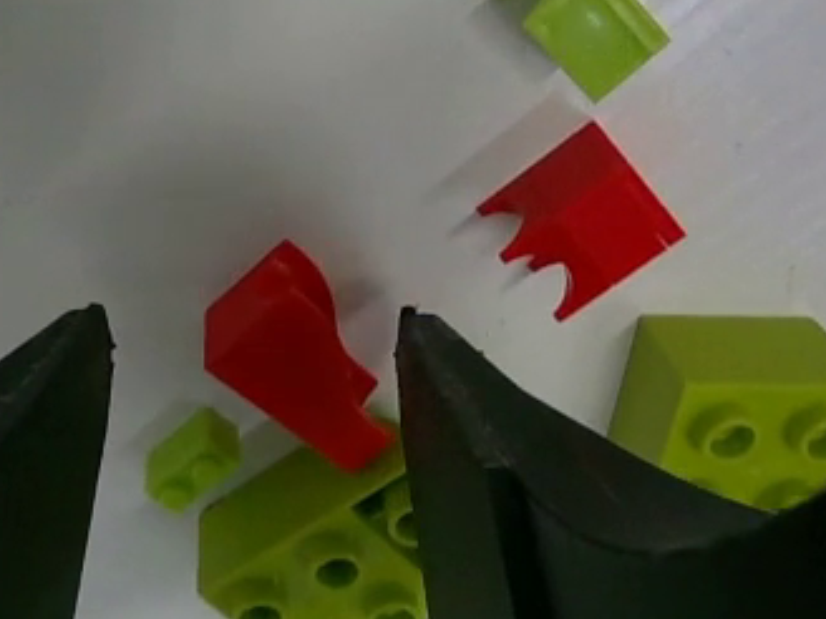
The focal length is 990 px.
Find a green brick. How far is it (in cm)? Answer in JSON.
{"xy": [746, 406], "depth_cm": 15.3}
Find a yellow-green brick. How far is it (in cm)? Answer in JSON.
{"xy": [311, 547], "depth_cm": 16.2}
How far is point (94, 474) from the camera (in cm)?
13.5
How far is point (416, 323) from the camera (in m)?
0.135
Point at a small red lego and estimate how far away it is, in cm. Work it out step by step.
Position in the image: (595, 220)
Endpoints: (534, 166), (618, 280)
Span in pixels = √((618 − 534)² + (280 − 166)²) = 142 px
True span ≈ 2.1 cm
Depth = focal length × true span / span in pixels = 990 × 2.1 / 142 = 14.6 cm
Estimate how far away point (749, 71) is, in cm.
14.6
